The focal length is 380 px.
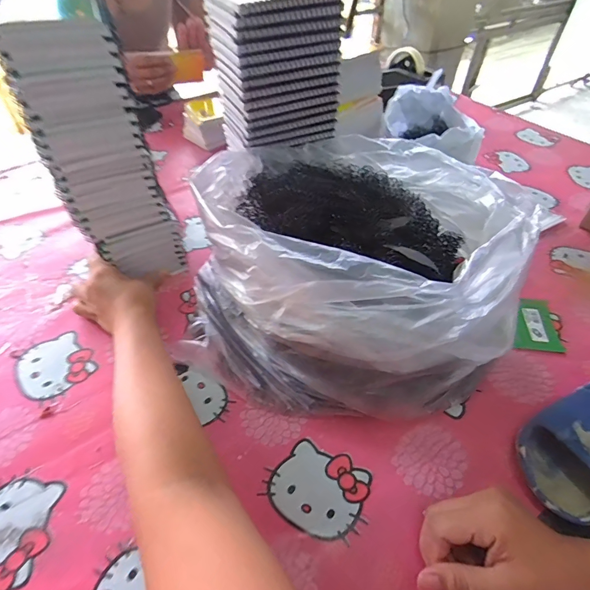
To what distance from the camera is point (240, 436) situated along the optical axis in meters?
0.367

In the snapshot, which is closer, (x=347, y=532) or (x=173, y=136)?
(x=347, y=532)

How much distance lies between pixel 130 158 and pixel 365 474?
38.5cm

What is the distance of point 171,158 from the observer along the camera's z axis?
2.447 ft

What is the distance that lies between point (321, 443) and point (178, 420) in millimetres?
143

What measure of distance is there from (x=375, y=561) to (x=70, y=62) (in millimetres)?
482

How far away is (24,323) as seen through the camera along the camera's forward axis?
457mm

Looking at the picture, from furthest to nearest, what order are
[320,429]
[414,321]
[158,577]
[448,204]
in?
[448,204] > [320,429] > [414,321] > [158,577]

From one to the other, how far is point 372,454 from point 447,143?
465 mm

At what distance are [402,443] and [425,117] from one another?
62.2 centimetres

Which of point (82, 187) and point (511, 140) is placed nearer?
point (82, 187)

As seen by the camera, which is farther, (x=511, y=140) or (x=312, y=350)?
(x=511, y=140)

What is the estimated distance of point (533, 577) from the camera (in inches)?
9.63

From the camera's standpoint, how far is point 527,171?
70.6 centimetres

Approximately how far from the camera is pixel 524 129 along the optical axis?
2.695ft

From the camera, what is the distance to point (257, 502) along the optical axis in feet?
1.077

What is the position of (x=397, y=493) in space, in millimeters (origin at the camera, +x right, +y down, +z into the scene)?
(90, 174, 333)

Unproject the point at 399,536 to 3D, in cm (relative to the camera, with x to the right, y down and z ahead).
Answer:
(8.6, 19.9, 31.1)

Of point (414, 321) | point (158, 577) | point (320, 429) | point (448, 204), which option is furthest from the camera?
point (448, 204)

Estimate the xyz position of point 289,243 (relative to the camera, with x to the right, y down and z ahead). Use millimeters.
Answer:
(-5, -39, 292)

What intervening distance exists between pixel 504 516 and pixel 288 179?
350mm

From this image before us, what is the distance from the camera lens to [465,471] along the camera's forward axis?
13.56 inches

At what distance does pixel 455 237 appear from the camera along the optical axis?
43.7cm
